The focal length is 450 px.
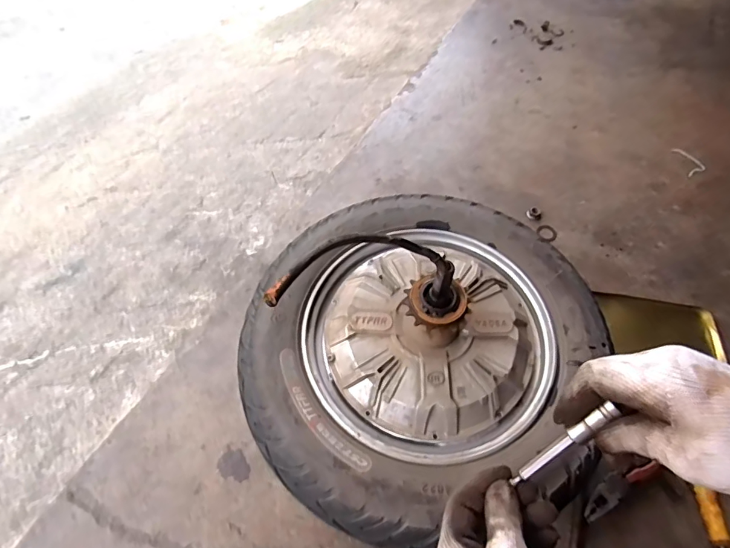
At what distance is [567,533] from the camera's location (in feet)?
1.818

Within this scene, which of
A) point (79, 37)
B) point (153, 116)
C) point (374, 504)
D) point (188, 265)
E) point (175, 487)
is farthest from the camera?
point (79, 37)

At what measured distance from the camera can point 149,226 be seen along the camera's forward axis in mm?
922

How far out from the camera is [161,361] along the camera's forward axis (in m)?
0.721

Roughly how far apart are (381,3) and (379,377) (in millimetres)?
1527

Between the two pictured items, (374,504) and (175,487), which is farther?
(175,487)

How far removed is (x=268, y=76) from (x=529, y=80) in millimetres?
722

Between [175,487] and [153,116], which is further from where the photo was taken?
[153,116]

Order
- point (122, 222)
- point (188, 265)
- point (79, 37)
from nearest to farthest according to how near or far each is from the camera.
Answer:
point (188, 265) < point (122, 222) < point (79, 37)

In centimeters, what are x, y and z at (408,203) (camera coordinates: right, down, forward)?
(5.6, -8.9, 56.3)

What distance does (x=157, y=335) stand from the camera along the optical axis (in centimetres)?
75.6

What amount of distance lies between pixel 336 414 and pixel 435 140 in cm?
74.0

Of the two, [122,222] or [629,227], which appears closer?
[629,227]

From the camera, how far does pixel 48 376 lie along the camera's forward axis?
28.95 inches

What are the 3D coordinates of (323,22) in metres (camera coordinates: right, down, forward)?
(-0.137, -0.845, 1.510)

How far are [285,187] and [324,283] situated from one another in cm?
49.5

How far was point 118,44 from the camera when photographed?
1.740 metres

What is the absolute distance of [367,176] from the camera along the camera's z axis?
92.9cm

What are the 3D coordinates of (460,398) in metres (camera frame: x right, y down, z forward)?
(0.092, 0.120, 0.421)

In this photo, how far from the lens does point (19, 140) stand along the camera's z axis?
1.335 metres

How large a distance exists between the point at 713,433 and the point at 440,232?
357 millimetres

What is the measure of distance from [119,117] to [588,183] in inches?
48.21

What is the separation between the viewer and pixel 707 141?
1017 mm
